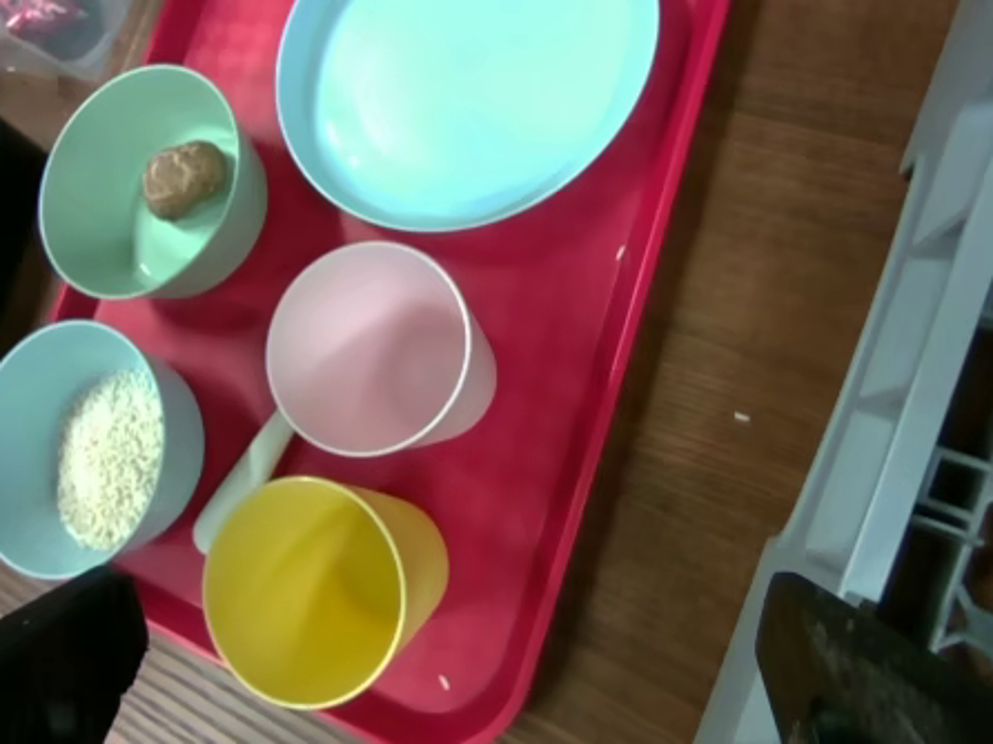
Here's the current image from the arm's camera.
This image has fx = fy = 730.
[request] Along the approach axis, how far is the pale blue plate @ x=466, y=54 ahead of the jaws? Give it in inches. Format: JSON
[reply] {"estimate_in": 12.1}
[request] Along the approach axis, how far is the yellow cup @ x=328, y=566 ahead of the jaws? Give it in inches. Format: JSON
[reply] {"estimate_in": 6.8}
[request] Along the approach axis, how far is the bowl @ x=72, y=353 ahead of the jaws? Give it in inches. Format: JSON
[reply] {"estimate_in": 9.9}
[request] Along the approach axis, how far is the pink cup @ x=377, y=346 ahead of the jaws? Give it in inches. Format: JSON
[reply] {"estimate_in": 6.3}
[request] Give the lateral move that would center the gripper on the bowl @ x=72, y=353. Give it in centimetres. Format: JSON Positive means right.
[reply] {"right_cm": -18.7}
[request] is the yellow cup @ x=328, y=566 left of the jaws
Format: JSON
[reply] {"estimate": true}
